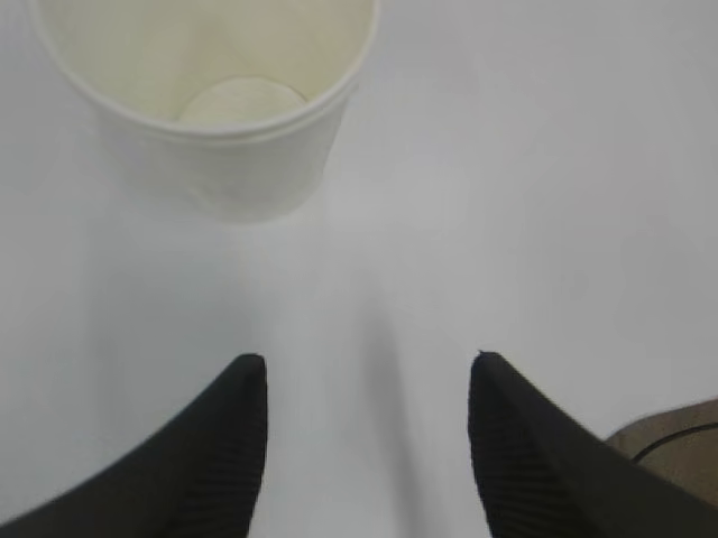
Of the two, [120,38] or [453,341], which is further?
[453,341]

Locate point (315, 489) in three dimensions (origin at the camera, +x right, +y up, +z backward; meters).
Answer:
(-0.013, -0.074, -0.172)

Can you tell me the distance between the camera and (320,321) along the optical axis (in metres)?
0.186

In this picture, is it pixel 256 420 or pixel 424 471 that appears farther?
pixel 424 471

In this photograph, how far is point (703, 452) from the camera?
18.5 centimetres

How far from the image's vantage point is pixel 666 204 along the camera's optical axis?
0.206 meters

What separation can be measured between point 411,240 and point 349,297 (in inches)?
1.19

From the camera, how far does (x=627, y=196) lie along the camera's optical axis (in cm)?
20.6

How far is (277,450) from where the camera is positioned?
0.174 meters

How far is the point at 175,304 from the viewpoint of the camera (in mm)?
184

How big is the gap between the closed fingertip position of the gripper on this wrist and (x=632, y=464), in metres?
0.056

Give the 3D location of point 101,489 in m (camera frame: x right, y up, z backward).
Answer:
(-0.033, -0.030, -0.071)

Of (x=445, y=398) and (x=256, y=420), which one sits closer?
(x=256, y=420)

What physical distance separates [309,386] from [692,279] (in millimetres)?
140

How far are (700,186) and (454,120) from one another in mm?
95

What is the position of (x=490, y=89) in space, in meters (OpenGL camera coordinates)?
(0.051, 0.063, -0.214)

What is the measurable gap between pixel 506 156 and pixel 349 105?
62mm

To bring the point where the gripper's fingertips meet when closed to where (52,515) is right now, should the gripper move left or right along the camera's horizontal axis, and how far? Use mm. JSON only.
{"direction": "left", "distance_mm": 38}

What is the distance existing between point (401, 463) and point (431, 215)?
3.32 inches

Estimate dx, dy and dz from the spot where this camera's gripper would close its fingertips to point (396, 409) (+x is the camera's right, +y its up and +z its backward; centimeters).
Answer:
(1.0, -2.0, -5.9)

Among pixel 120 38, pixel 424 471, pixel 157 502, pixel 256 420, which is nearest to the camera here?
pixel 157 502

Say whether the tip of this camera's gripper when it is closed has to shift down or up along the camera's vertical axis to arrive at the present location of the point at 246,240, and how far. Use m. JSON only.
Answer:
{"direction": "up", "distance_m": 0.035}

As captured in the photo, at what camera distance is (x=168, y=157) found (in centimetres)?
13.3

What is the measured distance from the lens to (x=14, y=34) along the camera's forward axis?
20.6 cm

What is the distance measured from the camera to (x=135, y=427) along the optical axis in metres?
0.173

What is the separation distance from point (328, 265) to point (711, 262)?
138mm

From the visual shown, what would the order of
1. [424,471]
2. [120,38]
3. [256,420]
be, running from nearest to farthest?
[256,420]
[120,38]
[424,471]
